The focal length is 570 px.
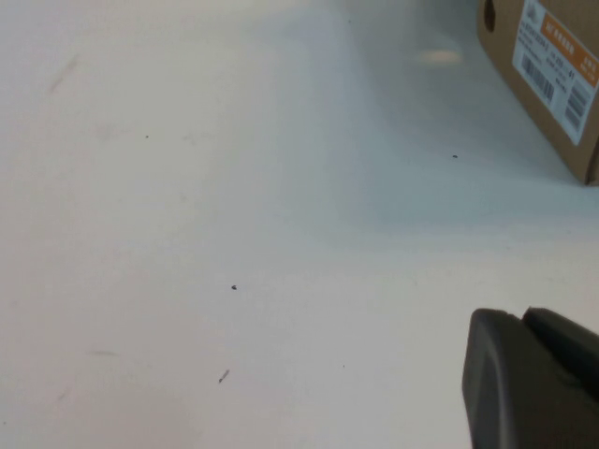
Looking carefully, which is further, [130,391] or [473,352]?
[130,391]

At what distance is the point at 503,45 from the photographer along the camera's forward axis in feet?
1.388

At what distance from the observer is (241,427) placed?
9.14 inches

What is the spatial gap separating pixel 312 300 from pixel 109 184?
158mm

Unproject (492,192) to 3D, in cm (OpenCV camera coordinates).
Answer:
(11.5, -2.6, 33.6)

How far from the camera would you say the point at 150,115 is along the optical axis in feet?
1.356

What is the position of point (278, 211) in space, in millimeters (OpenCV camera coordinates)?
(-10, -15, 330)

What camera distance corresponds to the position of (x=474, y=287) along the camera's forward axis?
28.2cm

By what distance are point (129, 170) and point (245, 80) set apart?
133 millimetres

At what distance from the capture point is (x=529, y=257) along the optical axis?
296mm

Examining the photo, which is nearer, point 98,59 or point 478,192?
point 478,192

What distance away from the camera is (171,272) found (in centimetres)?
29.7

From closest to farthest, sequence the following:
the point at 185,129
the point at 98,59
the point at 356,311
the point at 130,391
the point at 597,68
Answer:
the point at 130,391, the point at 356,311, the point at 597,68, the point at 185,129, the point at 98,59

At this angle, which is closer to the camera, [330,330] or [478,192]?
[330,330]

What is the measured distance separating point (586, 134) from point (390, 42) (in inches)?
8.33

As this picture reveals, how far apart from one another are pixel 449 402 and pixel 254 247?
0.424 ft

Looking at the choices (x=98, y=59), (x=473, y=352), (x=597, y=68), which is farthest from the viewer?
(x=98, y=59)

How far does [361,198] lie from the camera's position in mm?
336

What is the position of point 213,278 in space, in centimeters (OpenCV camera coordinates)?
(-4.3, 2.1, 29.3)

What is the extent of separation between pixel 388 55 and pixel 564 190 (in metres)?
0.200

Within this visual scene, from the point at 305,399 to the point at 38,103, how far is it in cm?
32.2

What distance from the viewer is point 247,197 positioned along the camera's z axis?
0.340 m

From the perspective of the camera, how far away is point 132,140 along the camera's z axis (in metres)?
0.389
